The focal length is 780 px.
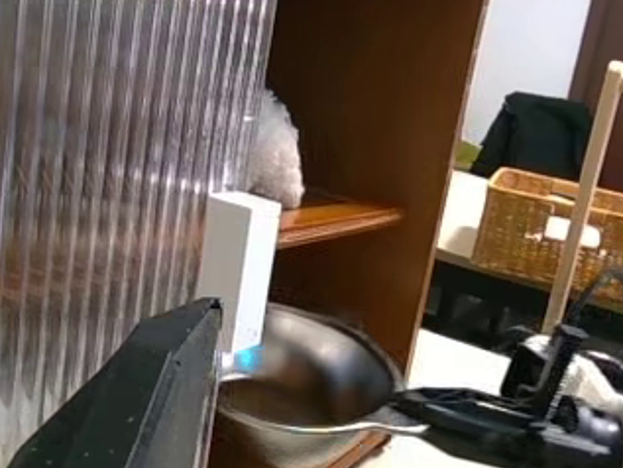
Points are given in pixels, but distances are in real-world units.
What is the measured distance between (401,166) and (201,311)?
1.322 feet

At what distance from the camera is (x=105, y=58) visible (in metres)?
0.25

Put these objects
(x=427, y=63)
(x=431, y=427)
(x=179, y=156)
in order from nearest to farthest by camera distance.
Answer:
(x=179, y=156) < (x=431, y=427) < (x=427, y=63)

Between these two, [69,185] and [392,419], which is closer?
[69,185]

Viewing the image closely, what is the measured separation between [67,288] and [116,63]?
0.07 m

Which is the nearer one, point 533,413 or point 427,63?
point 533,413

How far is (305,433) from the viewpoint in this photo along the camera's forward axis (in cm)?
36.6

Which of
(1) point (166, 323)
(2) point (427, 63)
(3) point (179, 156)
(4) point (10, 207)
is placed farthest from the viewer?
(2) point (427, 63)

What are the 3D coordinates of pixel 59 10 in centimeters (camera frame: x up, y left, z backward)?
(6.2, 6.9, -22.8)

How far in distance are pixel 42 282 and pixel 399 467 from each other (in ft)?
1.13

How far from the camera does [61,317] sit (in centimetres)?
25.2

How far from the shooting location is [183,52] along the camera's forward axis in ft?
0.91

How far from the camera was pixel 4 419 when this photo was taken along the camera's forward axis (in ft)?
0.80

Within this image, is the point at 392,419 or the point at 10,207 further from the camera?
the point at 392,419

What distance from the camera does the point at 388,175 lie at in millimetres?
501

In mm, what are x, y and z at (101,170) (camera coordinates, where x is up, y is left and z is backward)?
(20, 65, -254)

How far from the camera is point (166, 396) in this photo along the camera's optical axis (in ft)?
0.27

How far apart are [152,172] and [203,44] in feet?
0.16

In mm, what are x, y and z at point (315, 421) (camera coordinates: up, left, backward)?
(-102, -2, -417)

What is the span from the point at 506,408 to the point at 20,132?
271mm

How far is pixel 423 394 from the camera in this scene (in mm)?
394

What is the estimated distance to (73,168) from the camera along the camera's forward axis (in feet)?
0.80
